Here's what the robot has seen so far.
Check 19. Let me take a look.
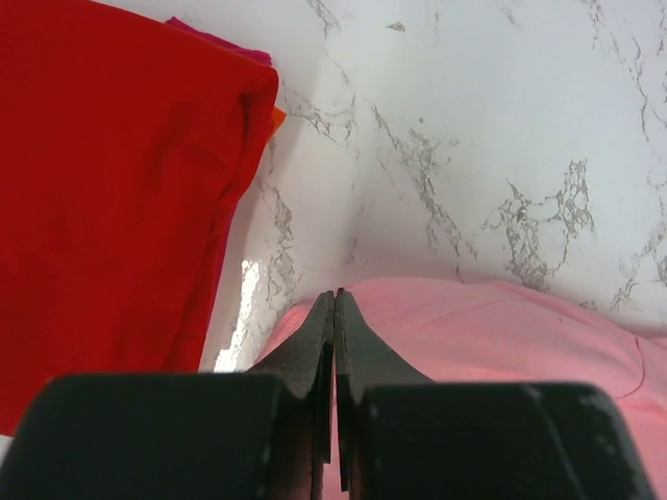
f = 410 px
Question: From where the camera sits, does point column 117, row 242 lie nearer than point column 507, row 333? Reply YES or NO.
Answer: YES

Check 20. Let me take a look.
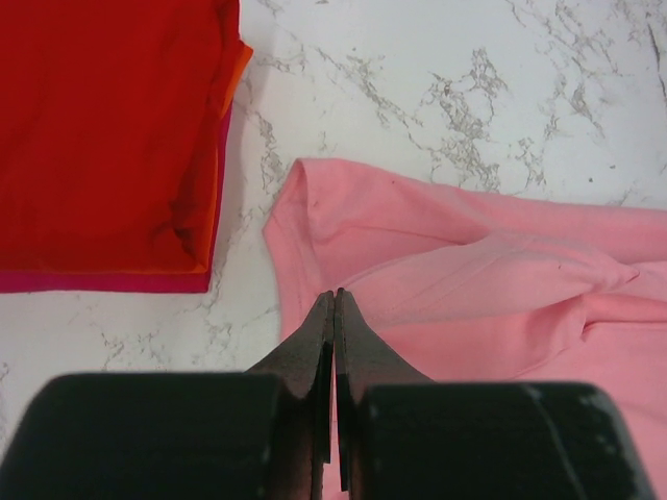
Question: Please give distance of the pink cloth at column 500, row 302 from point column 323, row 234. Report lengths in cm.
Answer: 13.1 centimeters

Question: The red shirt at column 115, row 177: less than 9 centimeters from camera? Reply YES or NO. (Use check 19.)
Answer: NO

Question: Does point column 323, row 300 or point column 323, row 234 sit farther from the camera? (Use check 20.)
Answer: point column 323, row 234

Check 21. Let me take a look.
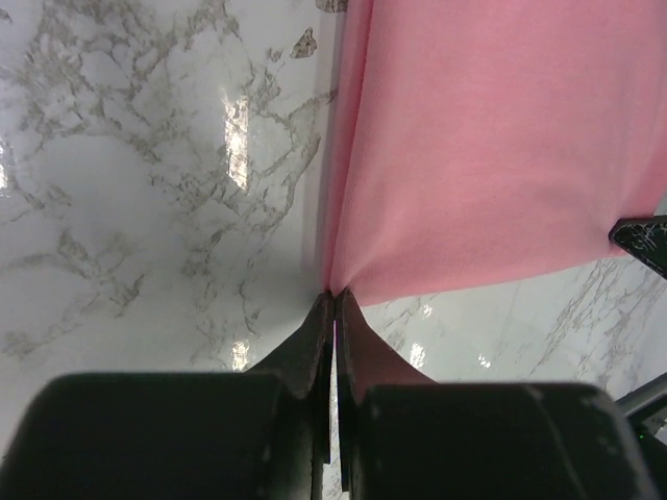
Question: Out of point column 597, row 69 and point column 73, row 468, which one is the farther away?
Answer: point column 597, row 69

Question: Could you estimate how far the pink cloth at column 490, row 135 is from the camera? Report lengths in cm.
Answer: 15.0 centimeters

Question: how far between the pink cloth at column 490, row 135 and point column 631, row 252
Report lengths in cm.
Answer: 13.6 centimeters

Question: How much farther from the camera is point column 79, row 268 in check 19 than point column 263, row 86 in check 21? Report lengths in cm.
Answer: 7.8 centimeters

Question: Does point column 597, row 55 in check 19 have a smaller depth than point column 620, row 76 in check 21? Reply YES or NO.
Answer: NO

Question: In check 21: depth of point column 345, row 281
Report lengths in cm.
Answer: 14.5 centimeters

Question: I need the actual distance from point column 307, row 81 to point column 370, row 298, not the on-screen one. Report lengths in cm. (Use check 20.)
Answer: 19.8 centimeters

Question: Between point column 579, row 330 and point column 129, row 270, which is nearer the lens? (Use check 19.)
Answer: point column 129, row 270

